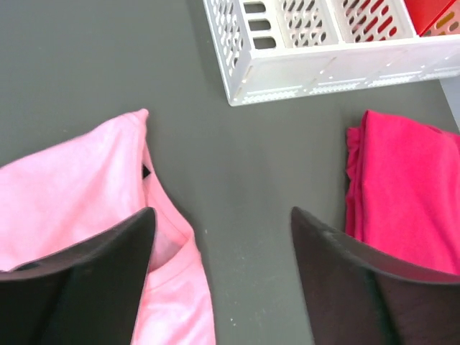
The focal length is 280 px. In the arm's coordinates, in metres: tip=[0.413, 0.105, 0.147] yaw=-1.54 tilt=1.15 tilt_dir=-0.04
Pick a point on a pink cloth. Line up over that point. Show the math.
Pink cloth: at (403, 197)
Where the gripper would land: (204, 231)
Offset right in the image ≈ 0.202 m
Offset up in the image ≈ 0.035 m
Image right, in the arm's axes = (cos(yaw), sin(yaw)) = (cos(-1.54), sin(-1.54)) = (0.031, -1.000)
Image up, in the arm's axes = (-sin(yaw), cos(yaw)) = (1.000, 0.031)
Move = offset right × image right + offset up × image up = 0.202 × (0.031, -1.000) + 0.035 × (1.000, 0.031) = (0.041, -0.201) m
New position = tip + move = (0.413, 0.105) + (0.041, -0.201) = (0.454, -0.096) m
Length of the move = √(0.041² + (-0.201)²) = 0.205 m
Lined up before moving (within 0.02 m)? 0.205 ≥ 0.02, so no
